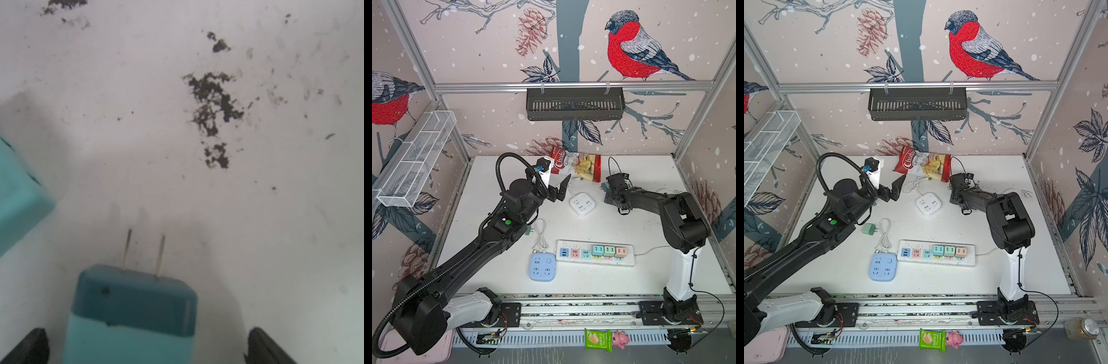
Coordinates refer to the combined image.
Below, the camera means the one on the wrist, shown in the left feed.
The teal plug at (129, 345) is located 2.3cm from the end effector's fingertips.
